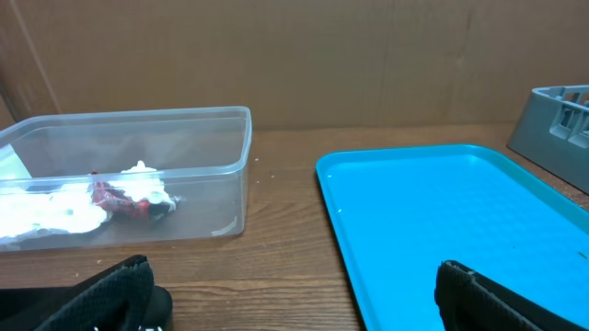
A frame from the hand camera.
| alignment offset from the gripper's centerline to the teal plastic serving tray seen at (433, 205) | right: 17.8 centimeters / down: 14.4 centimeters |
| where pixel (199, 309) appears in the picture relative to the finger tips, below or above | below |
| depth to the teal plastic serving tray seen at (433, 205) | 38.9 centimeters |
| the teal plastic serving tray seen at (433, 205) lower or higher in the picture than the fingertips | higher |
